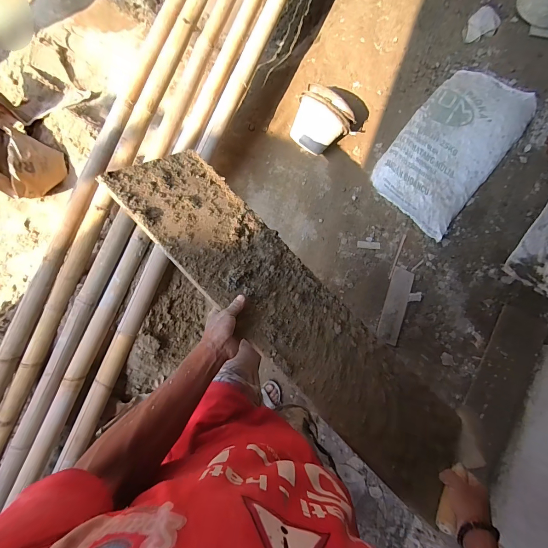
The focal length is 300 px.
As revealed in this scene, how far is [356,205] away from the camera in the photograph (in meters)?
1.449

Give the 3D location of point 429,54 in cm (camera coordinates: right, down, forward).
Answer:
(86.1, -121.7, 164.4)

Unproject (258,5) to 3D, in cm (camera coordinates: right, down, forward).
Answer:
(-6.5, -114.1, 126.3)

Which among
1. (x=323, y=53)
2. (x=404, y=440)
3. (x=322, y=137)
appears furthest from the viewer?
(x=323, y=53)

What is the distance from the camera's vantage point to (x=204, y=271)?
22.36 inches

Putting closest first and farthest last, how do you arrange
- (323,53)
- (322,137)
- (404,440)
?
(404,440), (322,137), (323,53)

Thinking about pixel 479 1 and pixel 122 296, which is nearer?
pixel 122 296

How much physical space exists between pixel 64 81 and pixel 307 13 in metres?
1.426

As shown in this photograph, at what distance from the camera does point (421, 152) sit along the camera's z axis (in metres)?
1.333

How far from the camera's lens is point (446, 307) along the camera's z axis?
138.8 cm

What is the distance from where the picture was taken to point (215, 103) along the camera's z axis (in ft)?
3.960

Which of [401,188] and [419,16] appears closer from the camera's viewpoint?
[401,188]

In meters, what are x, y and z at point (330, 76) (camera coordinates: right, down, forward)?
(0.298, -1.045, 1.572)

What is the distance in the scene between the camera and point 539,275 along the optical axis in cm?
136.4

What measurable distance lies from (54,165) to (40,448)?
3.915 feet

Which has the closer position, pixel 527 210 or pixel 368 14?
pixel 527 210

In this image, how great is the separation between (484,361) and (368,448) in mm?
1126

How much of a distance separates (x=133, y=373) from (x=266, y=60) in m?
1.797

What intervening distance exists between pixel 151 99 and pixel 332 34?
45.45 inches

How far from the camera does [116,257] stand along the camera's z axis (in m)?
1.106

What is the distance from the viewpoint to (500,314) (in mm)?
1347

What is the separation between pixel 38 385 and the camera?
1.058m

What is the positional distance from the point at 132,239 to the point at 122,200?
601mm
